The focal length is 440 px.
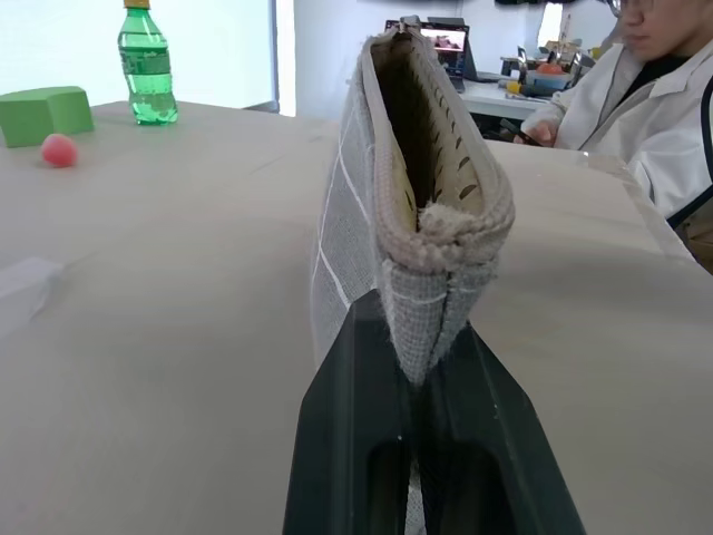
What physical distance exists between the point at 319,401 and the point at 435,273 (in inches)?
0.97

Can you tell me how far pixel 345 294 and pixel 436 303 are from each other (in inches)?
2.69

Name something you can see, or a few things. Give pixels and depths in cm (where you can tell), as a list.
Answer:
- person (657, 100): 79.5 cm
- pouch (417, 188)

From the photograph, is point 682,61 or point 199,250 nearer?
point 199,250

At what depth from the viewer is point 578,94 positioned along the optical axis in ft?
3.345

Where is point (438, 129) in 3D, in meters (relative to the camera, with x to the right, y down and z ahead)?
(0.019, -0.033, 0.102)

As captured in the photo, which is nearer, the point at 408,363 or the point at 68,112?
the point at 408,363

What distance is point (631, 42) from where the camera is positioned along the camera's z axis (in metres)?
0.879

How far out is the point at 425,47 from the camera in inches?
4.90

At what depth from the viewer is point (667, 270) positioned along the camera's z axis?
0.304 m

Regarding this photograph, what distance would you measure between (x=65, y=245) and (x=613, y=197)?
1.559 ft

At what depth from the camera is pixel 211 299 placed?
9.54 inches

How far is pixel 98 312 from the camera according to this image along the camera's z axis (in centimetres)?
22.7

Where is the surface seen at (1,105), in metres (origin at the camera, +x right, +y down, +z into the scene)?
(-0.387, -0.179, 0.472)

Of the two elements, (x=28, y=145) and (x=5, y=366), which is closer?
(x=5, y=366)

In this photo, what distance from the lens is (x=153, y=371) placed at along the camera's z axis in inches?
7.50

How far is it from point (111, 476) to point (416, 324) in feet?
0.458

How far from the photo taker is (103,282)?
25.2cm
